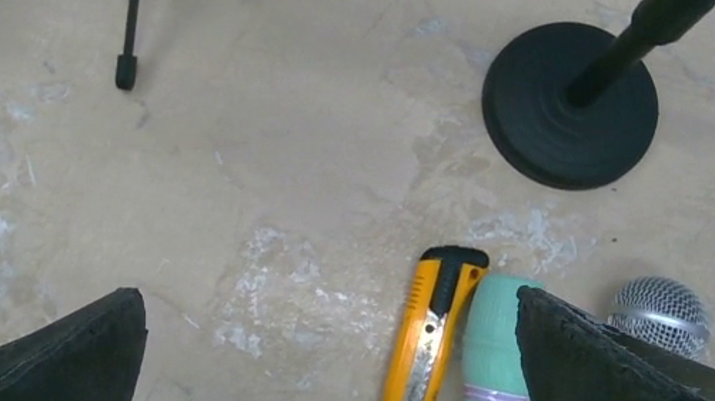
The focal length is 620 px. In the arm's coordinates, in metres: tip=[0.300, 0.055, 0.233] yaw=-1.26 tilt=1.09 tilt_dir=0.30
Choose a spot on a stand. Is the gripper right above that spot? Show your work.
Stand: pixel (568, 89)
Spot straight below the gripper: (323, 342)
Offset right in the picture: about 0.149 m
Offset up in the picture: about 0.151 m
Picture right, in the arm's axes = (cos(yaw), sin(yaw)) = (cos(-1.26), sin(-1.26)) = (0.306, -0.952)
Picture up, in the arm's axes = (-sin(yaw), cos(yaw)) = (0.952, 0.306)
Move = offset right * picture right + offset up * picture up = 0.149 * (0.306, -0.952) + 0.151 * (0.952, 0.306) = (0.189, -0.096) m
Goal = tip + move = (0.300, 0.055) + (0.189, -0.096) = (0.489, -0.041) m
Distance to move = sqrt(0.189^2 + (-0.096)^2) = 0.212 m
Lined up (within 0.02 m)? 0.212 >= 0.02, so no
